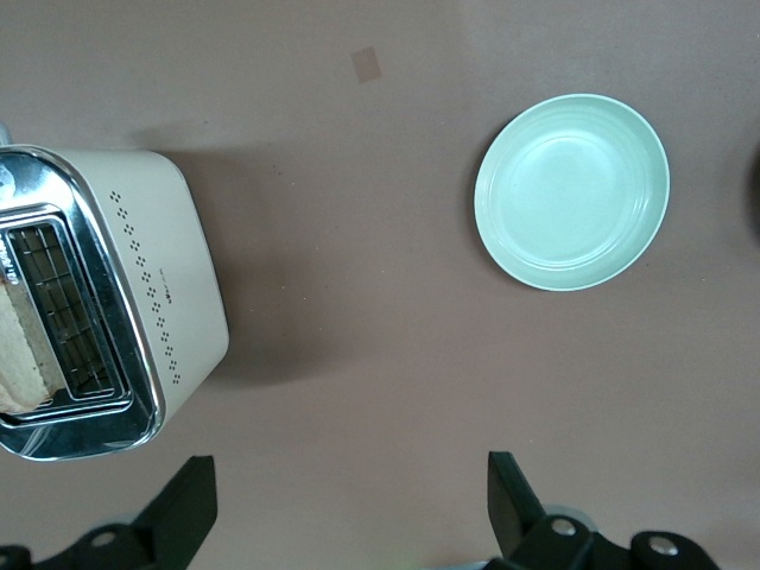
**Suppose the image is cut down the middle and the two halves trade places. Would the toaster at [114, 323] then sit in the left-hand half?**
no

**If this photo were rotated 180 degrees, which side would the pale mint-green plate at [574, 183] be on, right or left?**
left

